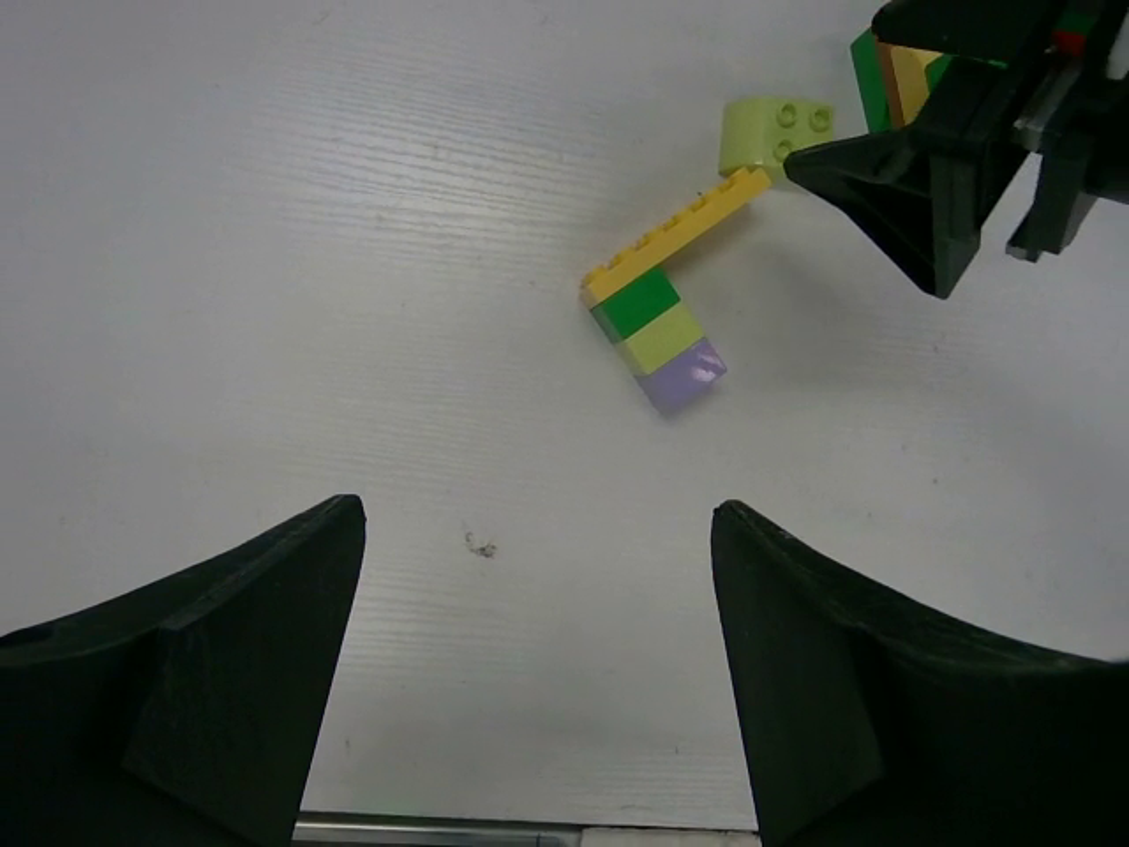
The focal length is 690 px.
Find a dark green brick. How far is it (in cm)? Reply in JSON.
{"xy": [637, 304], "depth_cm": 30.0}
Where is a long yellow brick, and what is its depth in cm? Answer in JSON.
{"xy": [747, 184], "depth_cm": 30.2}
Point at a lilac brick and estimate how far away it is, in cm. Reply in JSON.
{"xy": [695, 369], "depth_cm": 30.5}
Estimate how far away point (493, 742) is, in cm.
33.8
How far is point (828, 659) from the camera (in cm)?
8.4
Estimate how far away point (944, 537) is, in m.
0.354
